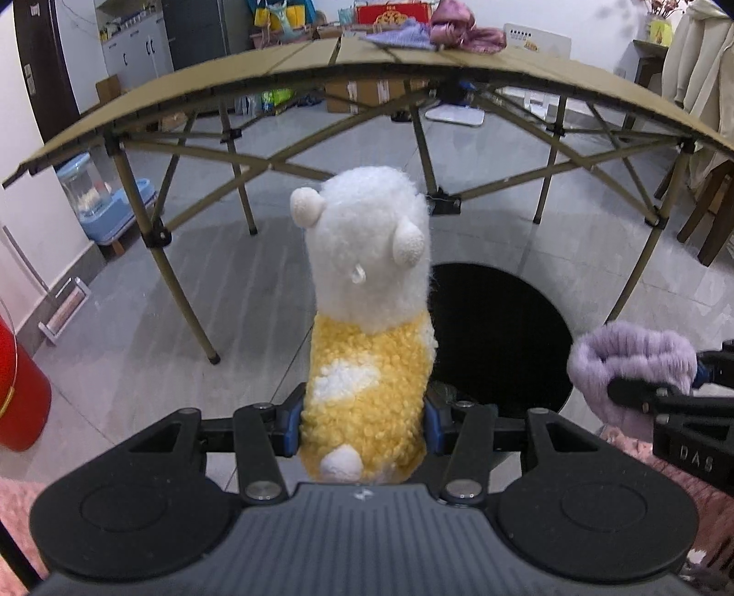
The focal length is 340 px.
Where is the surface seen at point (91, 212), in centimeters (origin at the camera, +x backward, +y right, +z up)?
(-83.5, -90.8, 30.8)

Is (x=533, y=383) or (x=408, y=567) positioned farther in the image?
(x=533, y=383)

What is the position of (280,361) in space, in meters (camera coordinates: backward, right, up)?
(-0.650, -0.167, -0.110)

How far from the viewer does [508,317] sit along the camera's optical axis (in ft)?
1.373

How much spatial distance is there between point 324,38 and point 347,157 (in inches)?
33.05

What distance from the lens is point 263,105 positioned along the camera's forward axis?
176.8 cm

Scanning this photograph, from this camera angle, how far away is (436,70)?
0.801 feet

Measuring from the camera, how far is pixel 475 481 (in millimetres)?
62

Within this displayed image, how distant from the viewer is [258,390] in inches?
23.93

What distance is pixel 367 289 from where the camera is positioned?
122 millimetres

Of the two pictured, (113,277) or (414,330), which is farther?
(113,277)

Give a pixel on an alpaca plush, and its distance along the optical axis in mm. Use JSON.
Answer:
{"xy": [367, 321], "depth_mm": 128}

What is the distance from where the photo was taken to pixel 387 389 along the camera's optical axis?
11.9 centimetres

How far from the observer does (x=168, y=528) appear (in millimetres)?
42

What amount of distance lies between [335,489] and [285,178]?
125.3cm

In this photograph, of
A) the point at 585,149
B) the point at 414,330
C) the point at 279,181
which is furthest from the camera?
the point at 585,149

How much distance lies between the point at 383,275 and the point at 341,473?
0.225 feet

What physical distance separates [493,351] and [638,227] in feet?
3.288
